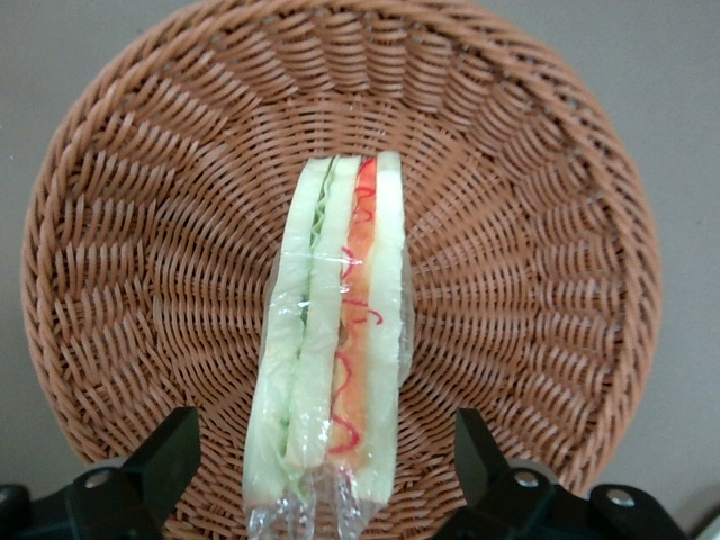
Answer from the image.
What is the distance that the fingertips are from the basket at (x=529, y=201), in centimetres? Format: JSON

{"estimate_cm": 14.6}

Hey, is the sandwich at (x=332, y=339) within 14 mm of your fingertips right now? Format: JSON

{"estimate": false}

